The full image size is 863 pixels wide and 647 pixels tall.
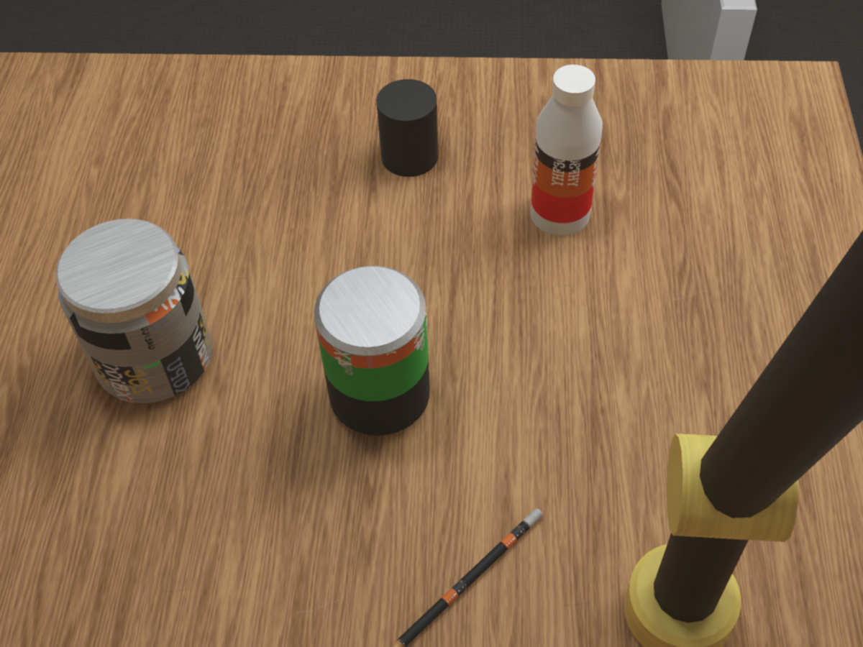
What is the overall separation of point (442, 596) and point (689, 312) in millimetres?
299

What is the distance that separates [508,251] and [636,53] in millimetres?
1658

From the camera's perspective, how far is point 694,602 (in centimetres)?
64.1

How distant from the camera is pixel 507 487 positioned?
762 mm

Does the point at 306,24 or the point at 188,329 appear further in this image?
the point at 306,24

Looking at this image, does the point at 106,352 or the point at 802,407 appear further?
the point at 106,352

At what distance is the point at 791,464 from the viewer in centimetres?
44.9

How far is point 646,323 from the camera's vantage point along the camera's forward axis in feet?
2.76

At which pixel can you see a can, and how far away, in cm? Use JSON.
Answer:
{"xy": [374, 349], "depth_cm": 70.2}

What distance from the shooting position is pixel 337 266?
0.88 metres

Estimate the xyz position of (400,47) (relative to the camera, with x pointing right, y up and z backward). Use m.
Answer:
(-0.068, 0.614, -2.440)

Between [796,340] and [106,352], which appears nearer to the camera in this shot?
[796,340]

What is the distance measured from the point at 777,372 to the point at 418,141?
1.806 feet

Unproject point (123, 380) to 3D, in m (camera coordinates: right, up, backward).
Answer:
(-0.219, -0.041, -0.780)

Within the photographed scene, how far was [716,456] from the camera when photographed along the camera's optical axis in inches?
19.92

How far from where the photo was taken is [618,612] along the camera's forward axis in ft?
2.32

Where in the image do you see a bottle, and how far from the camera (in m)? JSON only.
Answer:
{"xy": [566, 154], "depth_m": 0.822}

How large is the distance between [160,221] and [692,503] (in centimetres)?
54.4

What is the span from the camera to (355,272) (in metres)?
0.74
